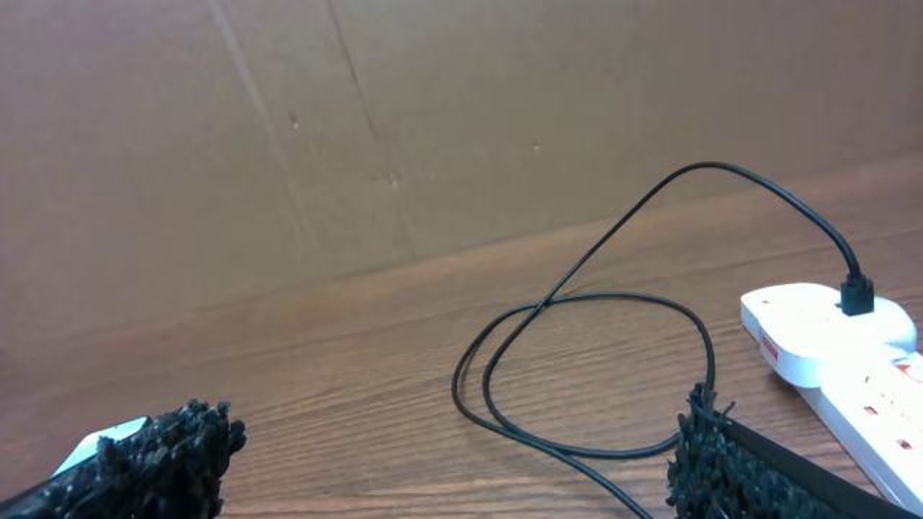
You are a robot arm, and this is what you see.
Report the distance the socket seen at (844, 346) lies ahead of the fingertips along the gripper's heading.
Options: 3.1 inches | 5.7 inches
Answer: 5.7 inches
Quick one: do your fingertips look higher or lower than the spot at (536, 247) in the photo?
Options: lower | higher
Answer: lower
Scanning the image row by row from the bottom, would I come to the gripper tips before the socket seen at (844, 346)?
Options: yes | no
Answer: yes
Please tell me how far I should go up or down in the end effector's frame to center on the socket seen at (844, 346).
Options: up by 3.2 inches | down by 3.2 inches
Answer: down by 3.2 inches
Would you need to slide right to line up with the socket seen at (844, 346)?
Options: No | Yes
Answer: Yes
